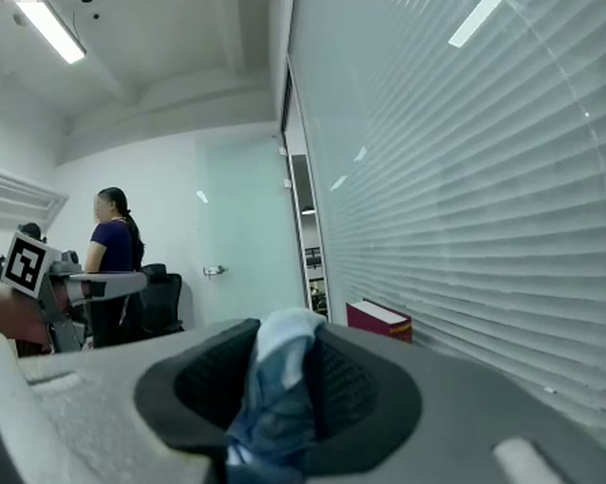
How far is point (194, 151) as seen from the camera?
1.887 meters

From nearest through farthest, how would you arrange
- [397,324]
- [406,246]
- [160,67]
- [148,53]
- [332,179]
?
1. [397,324]
2. [406,246]
3. [332,179]
4. [148,53]
5. [160,67]

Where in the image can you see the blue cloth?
(262, 456)

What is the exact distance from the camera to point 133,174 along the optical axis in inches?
70.57

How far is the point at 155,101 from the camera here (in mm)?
1891

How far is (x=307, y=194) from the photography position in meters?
2.207

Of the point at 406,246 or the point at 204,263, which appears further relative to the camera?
the point at 204,263

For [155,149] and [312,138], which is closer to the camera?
[312,138]

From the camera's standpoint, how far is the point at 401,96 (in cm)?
33.8

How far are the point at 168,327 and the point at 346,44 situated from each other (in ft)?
6.780

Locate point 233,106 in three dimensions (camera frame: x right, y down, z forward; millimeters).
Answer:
(-800, -1605, 2032)

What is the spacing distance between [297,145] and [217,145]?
879 mm

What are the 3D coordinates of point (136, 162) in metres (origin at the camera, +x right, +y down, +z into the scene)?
(-1.908, -0.895, 1.800)

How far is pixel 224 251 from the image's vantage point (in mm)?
1905

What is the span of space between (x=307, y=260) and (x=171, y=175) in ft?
5.566

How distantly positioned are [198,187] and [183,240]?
1.853ft

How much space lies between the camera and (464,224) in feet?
0.927

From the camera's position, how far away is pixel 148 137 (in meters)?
1.858
